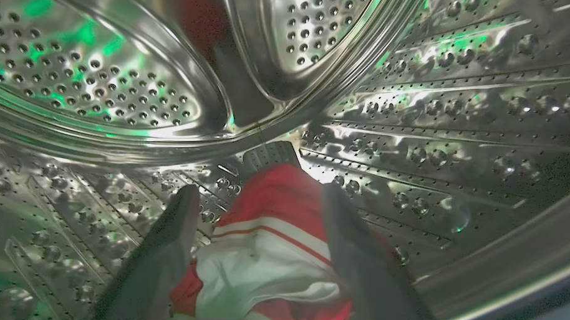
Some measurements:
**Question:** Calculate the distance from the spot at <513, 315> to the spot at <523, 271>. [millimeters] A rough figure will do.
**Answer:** Estimated: 19 millimeters.

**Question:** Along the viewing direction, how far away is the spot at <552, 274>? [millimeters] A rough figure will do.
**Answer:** Around 122 millimeters.

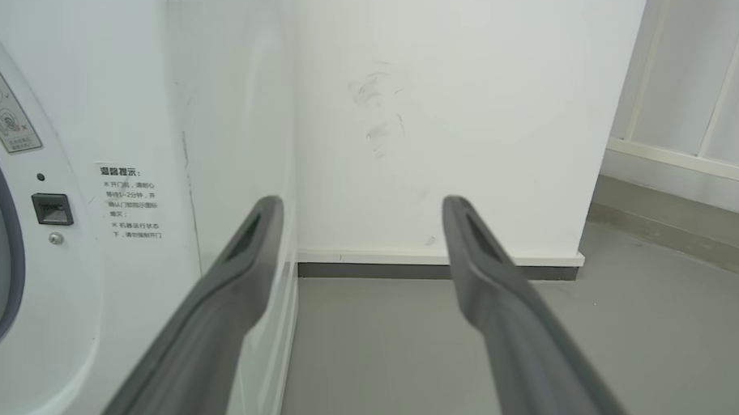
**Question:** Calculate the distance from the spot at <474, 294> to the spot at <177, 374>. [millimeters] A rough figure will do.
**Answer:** Estimated: 59 millimeters.

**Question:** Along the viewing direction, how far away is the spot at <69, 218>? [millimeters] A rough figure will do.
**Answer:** Around 256 millimeters.

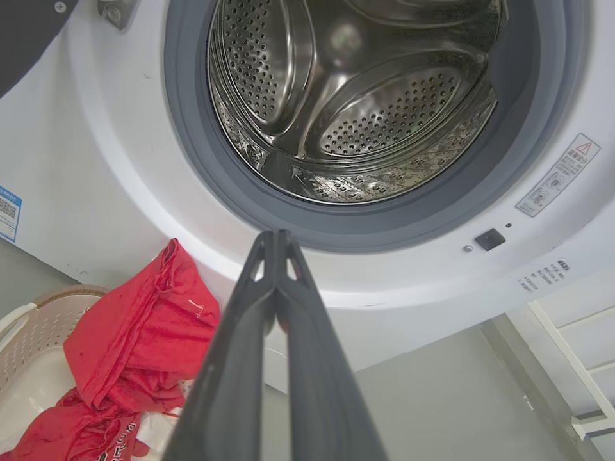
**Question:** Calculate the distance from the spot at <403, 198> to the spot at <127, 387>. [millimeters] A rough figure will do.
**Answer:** Estimated: 400 millimeters.

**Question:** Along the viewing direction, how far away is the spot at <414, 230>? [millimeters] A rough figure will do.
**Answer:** Around 349 millimeters.

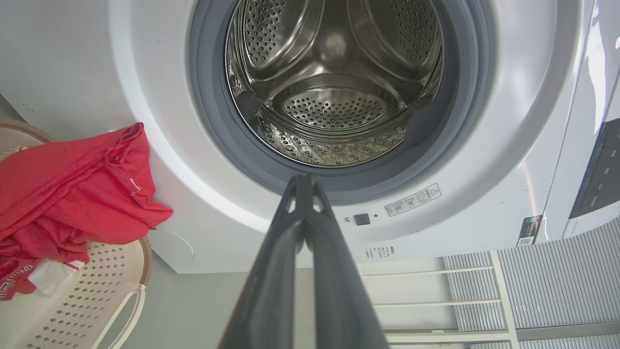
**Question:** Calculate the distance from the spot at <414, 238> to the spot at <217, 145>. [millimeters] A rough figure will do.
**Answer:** Estimated: 332 millimeters.

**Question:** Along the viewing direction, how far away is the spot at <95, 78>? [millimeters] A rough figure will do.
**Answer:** Around 284 millimeters.

